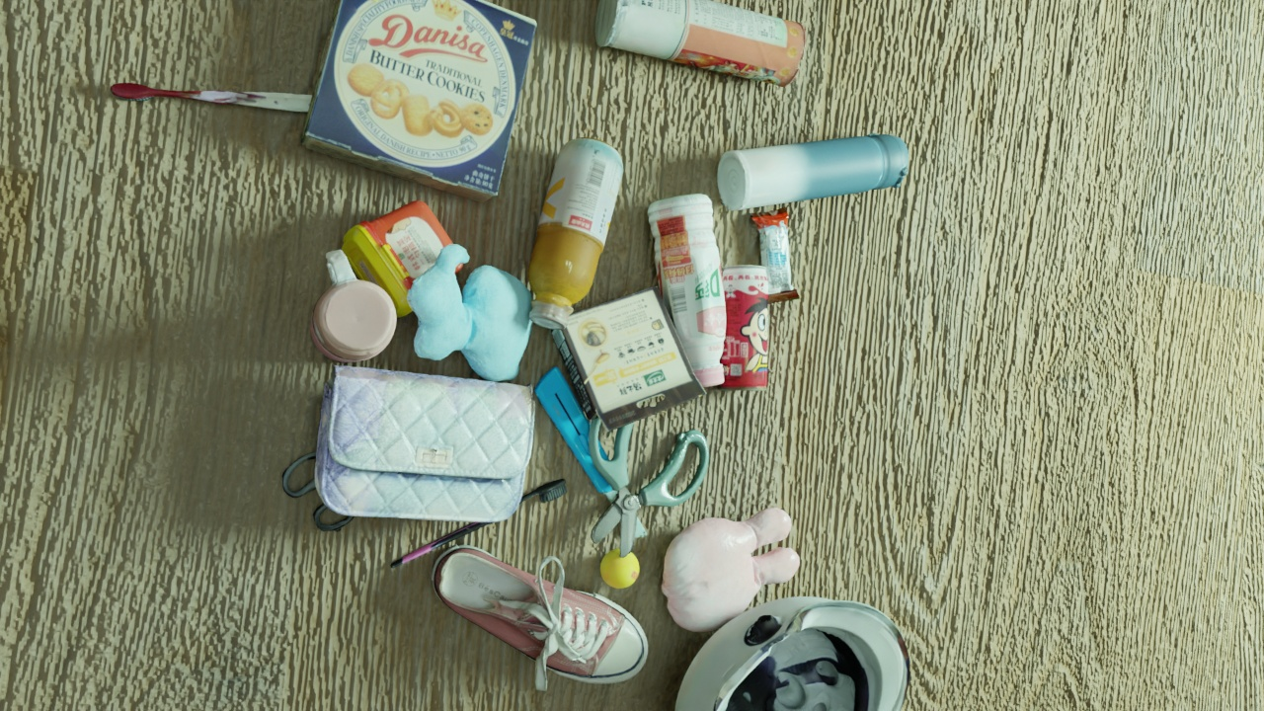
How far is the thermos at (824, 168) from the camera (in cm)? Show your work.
Edges: (716, 181), (908, 157)
Actual size across the line of sight ~ 21.3 cm
Size in the image = sqrt((908 - 716)**2 + (181 - 157)**2) = 193 px
Focal length ~ 910 px
Depth = focal length * actual size / size in the image = 910 * 21.3 / 193 = 100.4 cm
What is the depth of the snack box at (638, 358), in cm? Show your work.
Edges: (603, 303), (650, 415)
Actual size across the line of sight ~ 12.3 cm
Size in the image = sqrt((650 - 603)**2 + (415 - 303)**2) = 121 px
Depth = focal length * actual size / size in the image = 910 * 12.3 / 121 = 92.5 cm
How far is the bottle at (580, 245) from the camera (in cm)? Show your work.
Edges: (596, 140), (545, 328)
Actual size across the line of sight ~ 19.1 cm
Size in the image = sqrt((596 - 545)**2 + (328 - 140)**2) = 195 px
Depth = focal length * actual size / size in the image = 910 * 19.1 / 195 = 89.1 cm
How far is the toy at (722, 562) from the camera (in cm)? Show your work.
Edges: (665, 600), (791, 518)
Actual size across the line of sight ~ 16.0 cm
Size in the image = sqrt((791 - 665)**2 + (600 - 518)**2) = 150 px
Depth = focal length * actual size / size in the image = 910 * 16.0 / 150 = 97.1 cm
